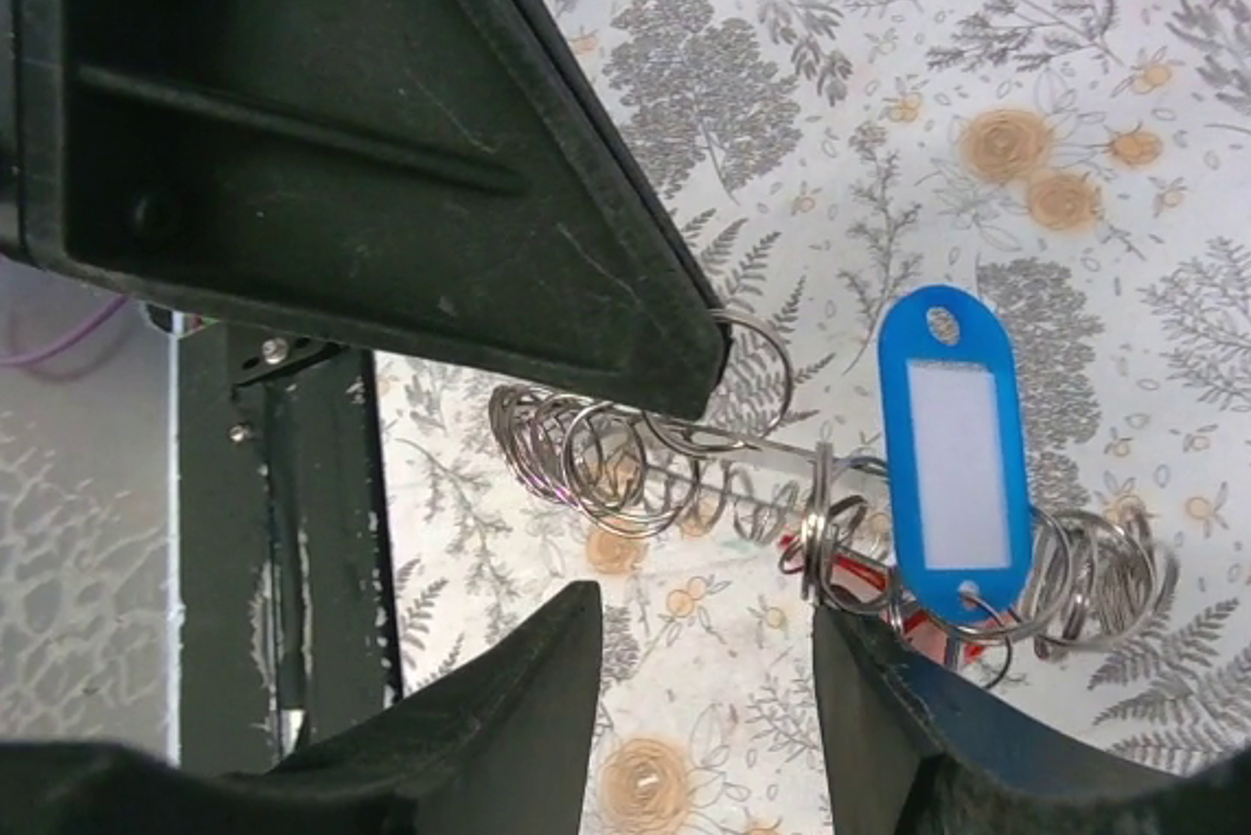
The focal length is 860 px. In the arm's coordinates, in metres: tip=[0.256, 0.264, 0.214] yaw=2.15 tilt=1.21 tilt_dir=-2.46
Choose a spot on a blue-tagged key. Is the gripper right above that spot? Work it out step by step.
Blue-tagged key: at (960, 509)
Spot straight below the gripper: (857, 707)
Error right in the image: about 0.044 m
Error up in the image: about 0.007 m
Image right, in the arm's axes = (cos(yaw), sin(yaw)) = (cos(2.15), sin(2.15)) = (-0.547, 0.837)
Image up, in the arm's axes = (-sin(yaw), cos(yaw)) = (-0.837, -0.547)
Move = error right * image right + error up * image up = 0.044 * (-0.547, 0.837) + 0.007 * (-0.837, -0.547) = (-0.030, 0.033) m
New position = tip + move = (0.256, 0.264) + (-0.030, 0.033) = (0.226, 0.297) m
Distance to move = sqrt((-0.030)^2 + 0.033^2) = 0.045 m
Lined up (within 0.02 m)? 0.045 >= 0.02, so no
